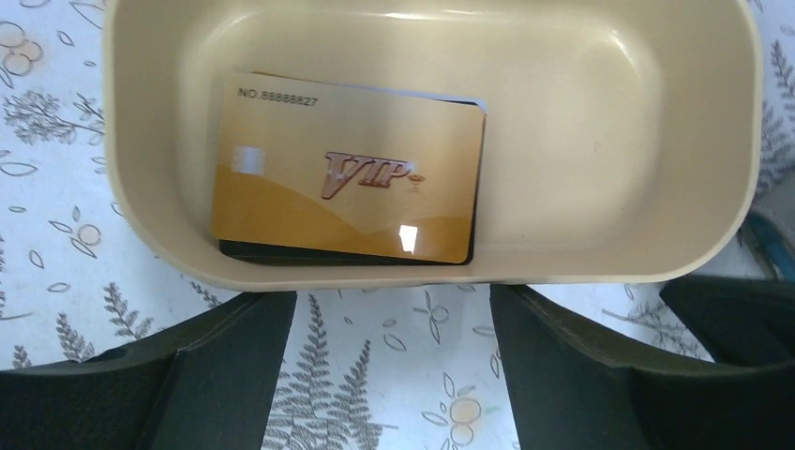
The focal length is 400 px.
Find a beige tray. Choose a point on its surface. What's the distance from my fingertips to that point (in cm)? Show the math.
Where the fingertips would meet: pixel (393, 280), depth ≈ 14.9 cm
Beige tray: pixel (617, 82), depth ≈ 15.9 cm
Ahead = object depth - fingertip depth = 15.9 - 14.9 = 1.0 cm
Right of the fingertips ≈ 8.9 cm
Down from the fingertips ≈ -7.7 cm
Distance = √(ahead² + right² + down²) = √(1.0² + 8.9² + (-7.7)²) = 11.8 cm
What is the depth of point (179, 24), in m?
0.14
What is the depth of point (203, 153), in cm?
14.3
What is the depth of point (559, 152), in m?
0.16
